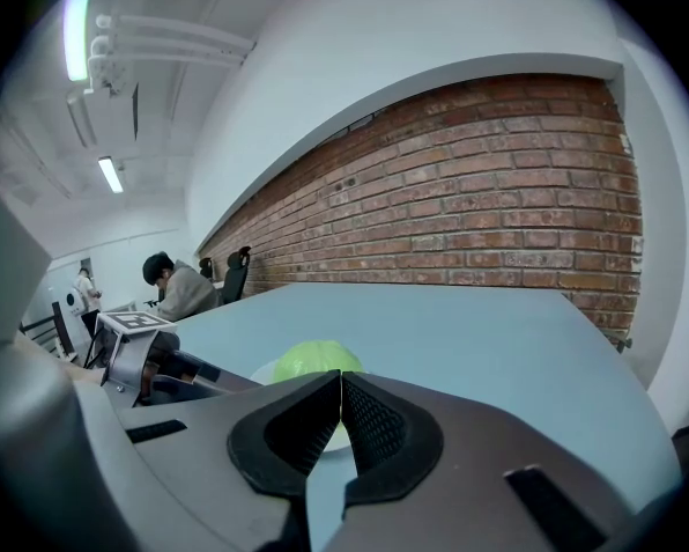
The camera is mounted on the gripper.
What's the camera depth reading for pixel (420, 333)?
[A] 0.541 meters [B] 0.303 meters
[B]
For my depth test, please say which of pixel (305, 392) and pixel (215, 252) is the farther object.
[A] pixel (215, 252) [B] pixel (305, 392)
[A]
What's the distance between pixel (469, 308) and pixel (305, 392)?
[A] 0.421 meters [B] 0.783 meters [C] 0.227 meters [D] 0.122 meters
[A]
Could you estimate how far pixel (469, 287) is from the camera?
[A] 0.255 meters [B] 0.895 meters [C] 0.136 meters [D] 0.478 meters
[D]
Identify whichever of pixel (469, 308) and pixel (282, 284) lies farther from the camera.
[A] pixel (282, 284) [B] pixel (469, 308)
[A]
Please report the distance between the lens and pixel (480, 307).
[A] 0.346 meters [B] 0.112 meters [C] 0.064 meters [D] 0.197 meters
[A]
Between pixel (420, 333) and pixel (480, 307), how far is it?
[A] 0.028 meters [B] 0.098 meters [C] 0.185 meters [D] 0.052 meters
[C]
